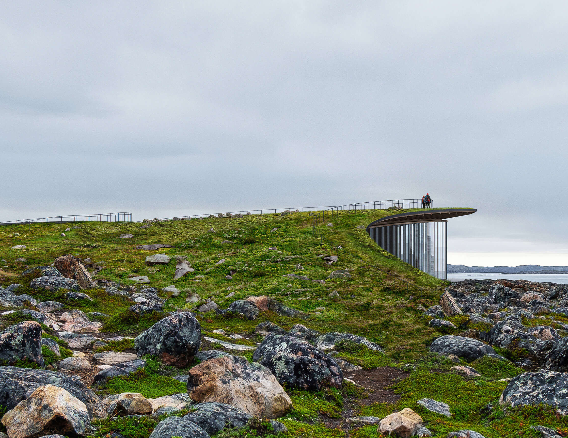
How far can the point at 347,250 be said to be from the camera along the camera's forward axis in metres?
50.2

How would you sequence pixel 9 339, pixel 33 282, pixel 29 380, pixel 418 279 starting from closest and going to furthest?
pixel 29 380, pixel 9 339, pixel 33 282, pixel 418 279

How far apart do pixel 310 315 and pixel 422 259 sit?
4310 centimetres

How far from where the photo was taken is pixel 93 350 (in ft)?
68.1

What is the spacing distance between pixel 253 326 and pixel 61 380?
17.0m

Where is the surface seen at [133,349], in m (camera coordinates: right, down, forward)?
(-6.40, 5.78, 20.61)

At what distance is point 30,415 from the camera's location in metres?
10.5

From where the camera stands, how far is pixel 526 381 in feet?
46.6

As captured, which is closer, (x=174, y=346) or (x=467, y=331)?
(x=174, y=346)

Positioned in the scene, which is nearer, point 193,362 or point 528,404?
point 528,404

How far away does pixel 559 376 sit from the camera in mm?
13542

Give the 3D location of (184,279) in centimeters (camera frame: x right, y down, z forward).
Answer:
(-892, 582, 4373)

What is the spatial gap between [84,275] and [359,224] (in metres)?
35.8

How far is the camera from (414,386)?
1790 centimetres

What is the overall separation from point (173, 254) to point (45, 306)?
23.1m

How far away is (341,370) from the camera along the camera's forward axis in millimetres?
19888

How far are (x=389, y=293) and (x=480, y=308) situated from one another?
35.4 ft

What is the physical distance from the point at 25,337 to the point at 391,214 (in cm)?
6071

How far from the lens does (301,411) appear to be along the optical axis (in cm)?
1396

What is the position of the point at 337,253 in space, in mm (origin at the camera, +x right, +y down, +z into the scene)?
(5956, 3857, 49662)

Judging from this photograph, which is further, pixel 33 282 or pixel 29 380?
pixel 33 282

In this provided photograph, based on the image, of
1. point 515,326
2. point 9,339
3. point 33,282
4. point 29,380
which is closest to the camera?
point 29,380

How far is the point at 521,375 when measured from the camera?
14.7 metres
